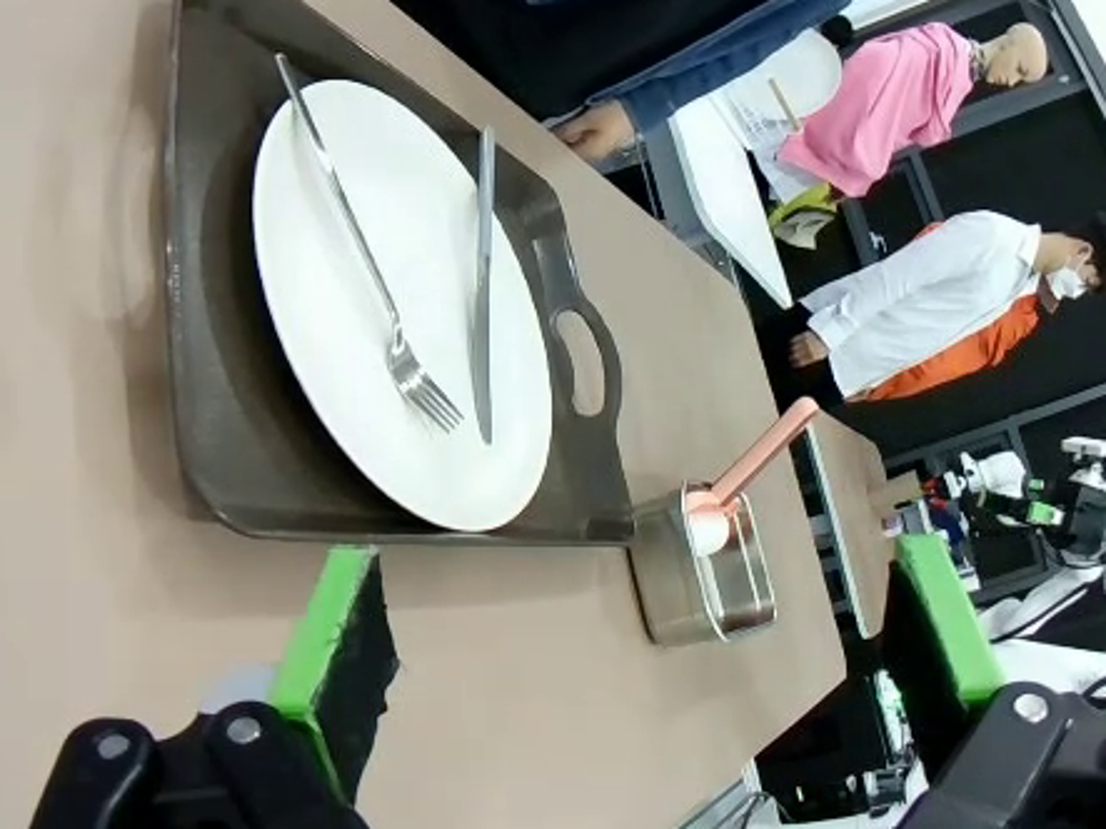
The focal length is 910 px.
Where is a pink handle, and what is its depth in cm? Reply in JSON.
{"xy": [802, 413], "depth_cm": 69.4}
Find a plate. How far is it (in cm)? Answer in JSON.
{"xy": [408, 186], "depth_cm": 51.3}
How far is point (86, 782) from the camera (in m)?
0.08
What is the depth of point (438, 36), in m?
0.77
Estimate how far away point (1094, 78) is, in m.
4.07
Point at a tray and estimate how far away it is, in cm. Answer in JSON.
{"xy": [263, 463], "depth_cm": 35.0}
